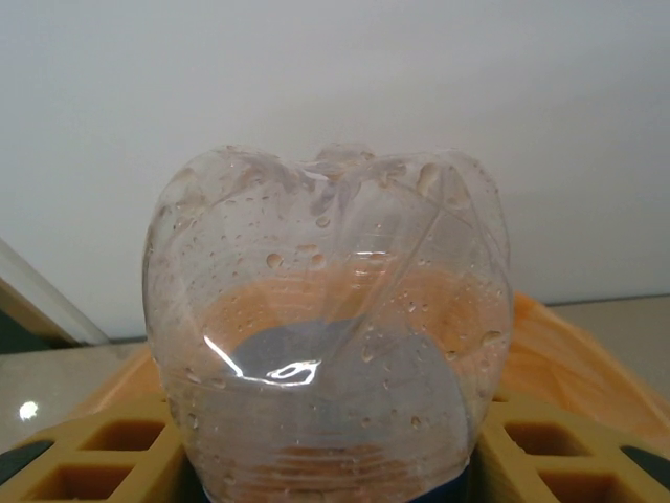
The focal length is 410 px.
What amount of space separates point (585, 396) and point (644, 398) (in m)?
0.027

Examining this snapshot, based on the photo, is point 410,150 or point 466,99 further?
point 410,150

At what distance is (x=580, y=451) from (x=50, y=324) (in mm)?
785

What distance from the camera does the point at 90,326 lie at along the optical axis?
667 millimetres

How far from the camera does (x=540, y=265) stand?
19.22 inches

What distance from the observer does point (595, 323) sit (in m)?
0.492

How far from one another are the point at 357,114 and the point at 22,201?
0.407m

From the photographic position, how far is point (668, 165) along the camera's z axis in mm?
382

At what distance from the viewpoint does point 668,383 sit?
0.428 meters

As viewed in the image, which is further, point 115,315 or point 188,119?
point 115,315

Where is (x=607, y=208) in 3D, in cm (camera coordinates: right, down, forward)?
(28.5, -4.2, 42.3)

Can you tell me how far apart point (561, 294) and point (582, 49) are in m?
0.312

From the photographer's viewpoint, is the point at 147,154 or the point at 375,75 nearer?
the point at 375,75

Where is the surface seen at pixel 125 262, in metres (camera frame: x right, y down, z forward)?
(-0.276, 0.018, 0.546)

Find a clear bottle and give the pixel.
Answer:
[331,335]

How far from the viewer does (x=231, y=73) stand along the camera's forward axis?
13.87 inches

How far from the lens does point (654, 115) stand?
0.350 meters

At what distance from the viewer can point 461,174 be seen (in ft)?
1.288
